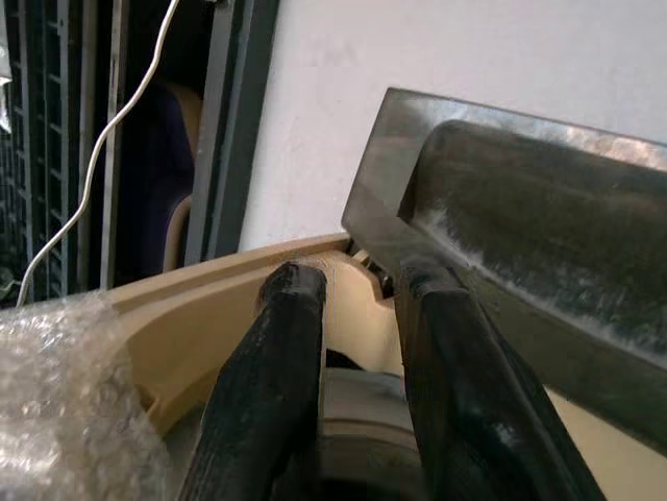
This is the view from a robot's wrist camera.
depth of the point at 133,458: 19.1 centimeters
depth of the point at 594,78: 41.9 centimeters
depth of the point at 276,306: 7.2 centimeters
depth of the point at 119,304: 24.4 centimeters
